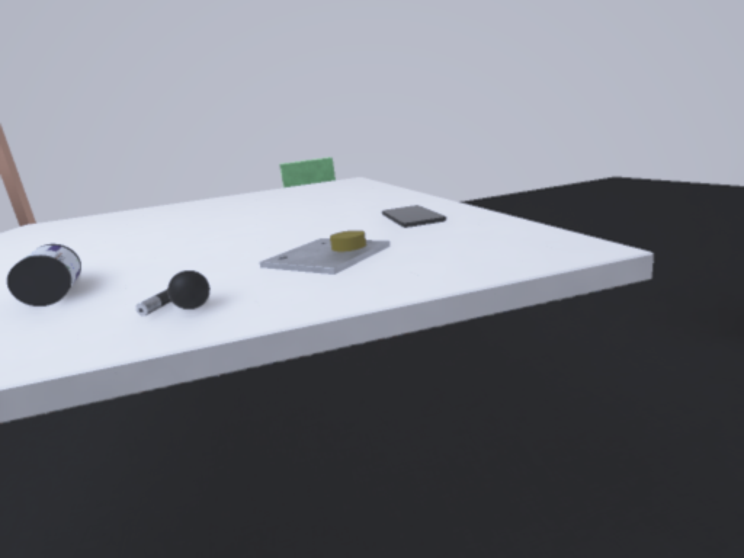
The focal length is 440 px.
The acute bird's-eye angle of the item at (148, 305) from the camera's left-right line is 74 deg.
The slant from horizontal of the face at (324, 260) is 2 deg.
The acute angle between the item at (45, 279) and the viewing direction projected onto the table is 23 deg.
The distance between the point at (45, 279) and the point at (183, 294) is 22 cm.
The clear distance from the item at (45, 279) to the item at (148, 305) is 14 cm.
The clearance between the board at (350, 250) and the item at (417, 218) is 10 cm.
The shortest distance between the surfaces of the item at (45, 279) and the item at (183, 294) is 17 cm.
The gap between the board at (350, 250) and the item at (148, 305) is 11 cm.
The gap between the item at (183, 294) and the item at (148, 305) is 2 cm.
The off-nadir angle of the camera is 72 deg.
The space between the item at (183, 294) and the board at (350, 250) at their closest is 11 cm.
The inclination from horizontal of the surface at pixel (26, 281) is 90 deg.
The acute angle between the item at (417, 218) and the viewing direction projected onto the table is 10 deg.
